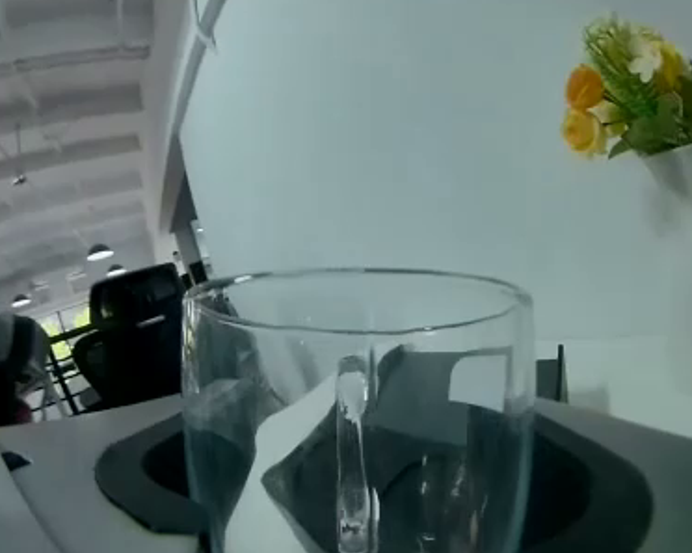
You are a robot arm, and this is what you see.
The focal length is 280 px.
Compare pixel column 549, row 95 with pixel column 311, row 19: which one is closer to the camera?
A. pixel column 311, row 19
B. pixel column 549, row 95
Answer: B. pixel column 549, row 95
depth of pixel column 380, row 231
A. 35 inches
B. 23 inches
Answer: B. 23 inches
Which is further into the scene, pixel column 410, row 224 or pixel column 248, row 12?
A. pixel column 248, row 12
B. pixel column 410, row 224
Answer: A. pixel column 248, row 12
Hey, which is nearer the camera, pixel column 475, row 272 or pixel column 119, row 259?
A. pixel column 475, row 272
B. pixel column 119, row 259
Answer: A. pixel column 475, row 272
In three-dimensional space, how far apart are pixel column 311, row 19 and pixel column 380, row 231?
A. 21 inches
B. 10 inches
Answer: A. 21 inches
